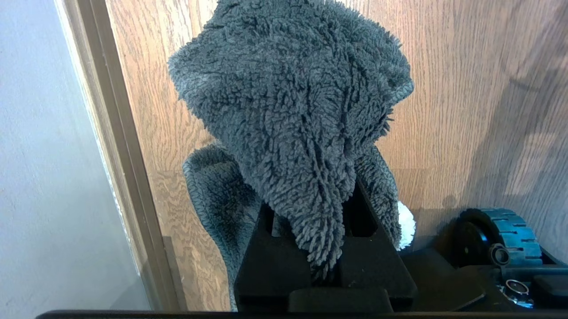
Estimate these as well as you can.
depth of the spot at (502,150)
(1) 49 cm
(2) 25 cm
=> 1
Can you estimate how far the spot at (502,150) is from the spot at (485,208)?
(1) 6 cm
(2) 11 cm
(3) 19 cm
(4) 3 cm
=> 2
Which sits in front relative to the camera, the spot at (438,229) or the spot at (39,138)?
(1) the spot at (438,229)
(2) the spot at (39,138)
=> 2
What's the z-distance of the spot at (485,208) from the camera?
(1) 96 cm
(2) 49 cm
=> 2
